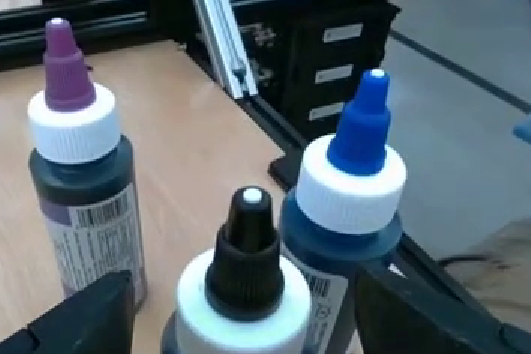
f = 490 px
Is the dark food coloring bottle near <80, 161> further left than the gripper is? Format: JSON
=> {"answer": true}
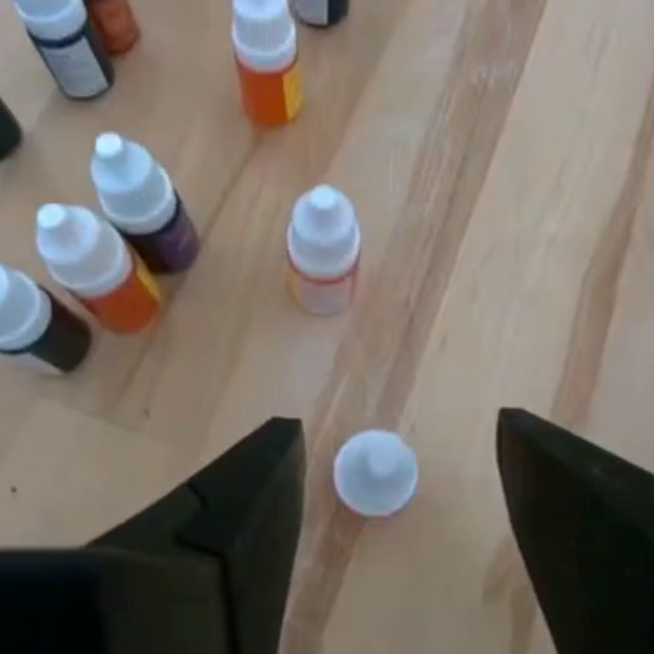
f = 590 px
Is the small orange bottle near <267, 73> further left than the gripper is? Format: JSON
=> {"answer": true}
